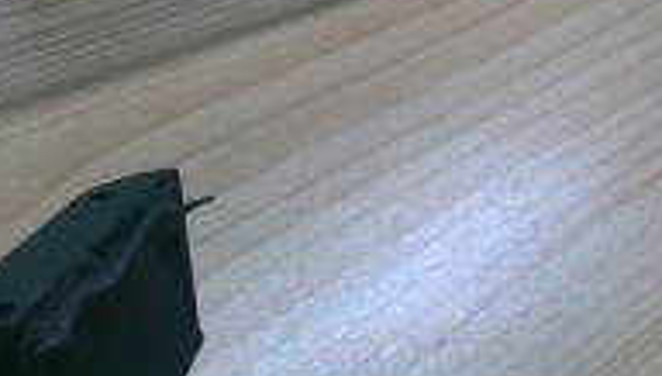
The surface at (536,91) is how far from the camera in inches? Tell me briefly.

Close to 7.5 in.

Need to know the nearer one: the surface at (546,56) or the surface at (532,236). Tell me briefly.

The surface at (532,236) is closest.

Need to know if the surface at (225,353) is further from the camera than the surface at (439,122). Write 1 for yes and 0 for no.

0

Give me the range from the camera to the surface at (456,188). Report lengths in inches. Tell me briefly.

It's 6.8 in away.

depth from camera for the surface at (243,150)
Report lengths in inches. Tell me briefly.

It's about 6.8 in away.

